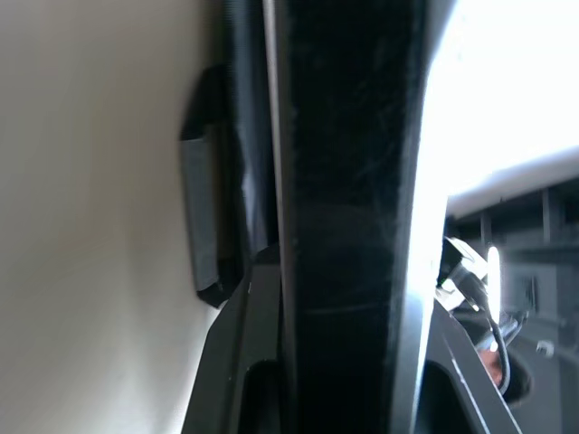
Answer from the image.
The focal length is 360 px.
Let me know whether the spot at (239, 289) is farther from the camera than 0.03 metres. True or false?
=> true
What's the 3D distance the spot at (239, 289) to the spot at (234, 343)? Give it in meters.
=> 0.011 metres
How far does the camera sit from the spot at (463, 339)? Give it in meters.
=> 0.065 metres
